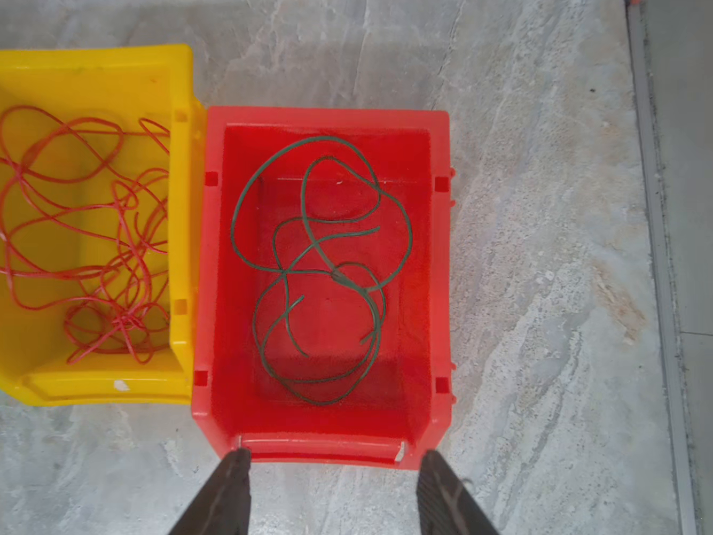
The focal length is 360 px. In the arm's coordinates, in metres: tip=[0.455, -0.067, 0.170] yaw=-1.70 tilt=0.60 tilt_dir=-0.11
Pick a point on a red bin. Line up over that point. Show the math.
Red bin: pixel (320, 449)
Spot straight below the gripper: (335, 372)
Offset right in the image ≈ -0.007 m
Offset up in the image ≈ -0.036 m
Image right, in the arm's axes = (cos(yaw), sin(yaw)) = (cos(-1.70), sin(-1.70)) = (-0.129, -0.992)
Image up, in the arm's axes = (-sin(yaw), cos(yaw)) = (0.992, -0.129)
Move = offset right × image right + offset up × image up = -0.007 × (-0.129, -0.992) + (-0.036) × (0.992, -0.129) = (-0.035, 0.012) m
New position = tip + move = (0.455, -0.067) + (-0.035, 0.012) = (0.420, -0.055) m
Length of the move = √((-0.035)² + 0.012²) = 0.037 m
Lined up to begin with (within 0.02 m)? 0.037 ≥ 0.02, so no
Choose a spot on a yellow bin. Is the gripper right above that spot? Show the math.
Yellow bin: pixel (71, 388)
Spot straight below the gripper: (335, 372)
Offset right in the image ≈ -0.157 m
Offset up in the image ≈ -0.005 m
Image right, in the arm's axes = (cos(yaw), sin(yaw)) = (cos(-1.70), sin(-1.70)) = (-0.129, -0.992)
Image up, in the arm's axes = (-sin(yaw), cos(yaw)) = (0.992, -0.129)
Move = offset right × image right + offset up × image up = -0.157 × (-0.129, -0.992) + (-0.005) × (0.992, -0.129) = (0.015, 0.156) m
New position = tip + move = (0.455, -0.067) + (0.015, 0.156) = (0.470, 0.089) m
Length of the move = √(0.015² + 0.156²) = 0.157 m
Lined up (within 0.02 m)? 0.157 ≥ 0.02, so no
